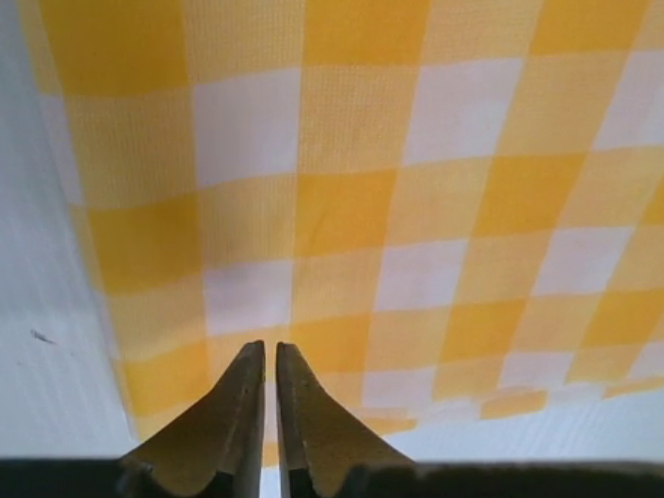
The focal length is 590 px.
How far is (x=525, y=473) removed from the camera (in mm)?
31

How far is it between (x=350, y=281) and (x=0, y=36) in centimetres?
10.4

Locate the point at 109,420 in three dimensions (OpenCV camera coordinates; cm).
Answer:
(-7.5, 5.7, 18.3)

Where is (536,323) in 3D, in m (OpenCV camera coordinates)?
(0.066, 0.025, 0.197)

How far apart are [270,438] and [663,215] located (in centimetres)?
13.6

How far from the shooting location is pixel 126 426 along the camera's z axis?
0.614 ft

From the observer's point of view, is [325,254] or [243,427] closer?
[243,427]

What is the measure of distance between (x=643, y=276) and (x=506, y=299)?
45mm

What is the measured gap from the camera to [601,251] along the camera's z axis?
0.182m

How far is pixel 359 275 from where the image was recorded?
0.545ft

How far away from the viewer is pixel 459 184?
156mm

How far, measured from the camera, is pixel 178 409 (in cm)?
18.1

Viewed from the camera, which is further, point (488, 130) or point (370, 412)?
point (370, 412)

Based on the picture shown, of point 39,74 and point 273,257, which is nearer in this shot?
point 39,74

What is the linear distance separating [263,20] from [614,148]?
97mm

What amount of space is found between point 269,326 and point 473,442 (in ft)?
0.386

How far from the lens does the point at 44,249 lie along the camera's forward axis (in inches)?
5.40

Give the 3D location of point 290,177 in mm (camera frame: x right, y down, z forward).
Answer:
(-11, -17, 141)

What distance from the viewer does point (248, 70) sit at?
0.403 ft

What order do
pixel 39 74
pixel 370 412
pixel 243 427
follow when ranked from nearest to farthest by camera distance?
1. pixel 243 427
2. pixel 39 74
3. pixel 370 412

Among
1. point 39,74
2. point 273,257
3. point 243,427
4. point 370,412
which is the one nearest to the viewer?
point 243,427

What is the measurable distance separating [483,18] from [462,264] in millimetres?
71

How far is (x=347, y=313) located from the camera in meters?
0.174
